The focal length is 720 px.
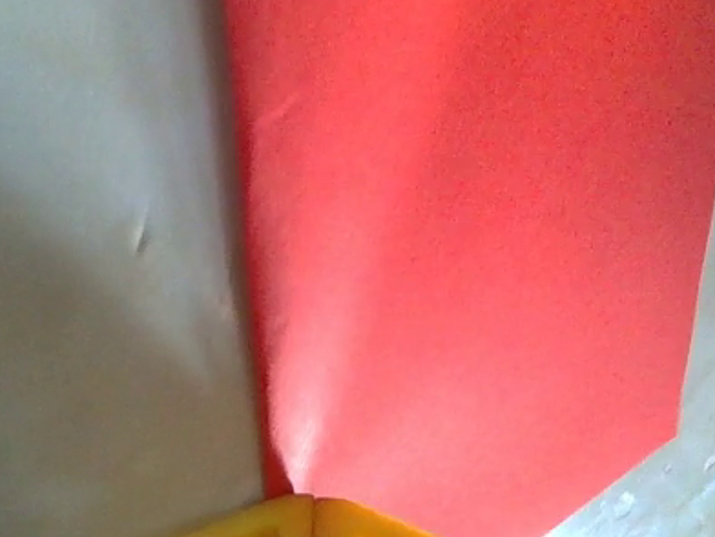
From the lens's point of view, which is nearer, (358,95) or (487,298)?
(358,95)

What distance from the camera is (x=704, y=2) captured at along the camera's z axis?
0.364ft

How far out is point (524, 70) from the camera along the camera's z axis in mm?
92

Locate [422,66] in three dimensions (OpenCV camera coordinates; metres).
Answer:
(0.007, -0.022, 0.081)

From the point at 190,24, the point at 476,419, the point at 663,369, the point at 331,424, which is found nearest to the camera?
the point at 190,24

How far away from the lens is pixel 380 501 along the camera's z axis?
10.3cm

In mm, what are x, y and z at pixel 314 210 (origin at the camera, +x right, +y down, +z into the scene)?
(-5, -6, 78)

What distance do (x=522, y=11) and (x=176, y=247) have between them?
0.05 meters

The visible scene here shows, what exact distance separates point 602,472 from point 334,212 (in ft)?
0.31

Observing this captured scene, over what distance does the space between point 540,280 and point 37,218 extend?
74 millimetres

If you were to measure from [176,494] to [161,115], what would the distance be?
0.04 metres

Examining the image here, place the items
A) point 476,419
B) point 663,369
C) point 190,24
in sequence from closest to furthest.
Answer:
point 190,24 < point 476,419 < point 663,369

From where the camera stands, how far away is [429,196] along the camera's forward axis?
0.09 m

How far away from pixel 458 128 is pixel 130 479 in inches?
2.16

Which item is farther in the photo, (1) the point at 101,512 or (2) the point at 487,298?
(2) the point at 487,298

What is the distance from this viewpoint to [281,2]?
0.07m

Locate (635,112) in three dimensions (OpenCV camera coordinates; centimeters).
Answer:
(4.1, -2.3, 11.0)

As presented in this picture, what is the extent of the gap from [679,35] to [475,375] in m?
0.06

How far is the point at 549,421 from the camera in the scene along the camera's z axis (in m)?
0.12

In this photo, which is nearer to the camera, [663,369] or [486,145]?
[486,145]

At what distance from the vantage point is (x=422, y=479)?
0.11 metres

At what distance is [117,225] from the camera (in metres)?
0.06

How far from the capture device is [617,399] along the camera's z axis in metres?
0.14
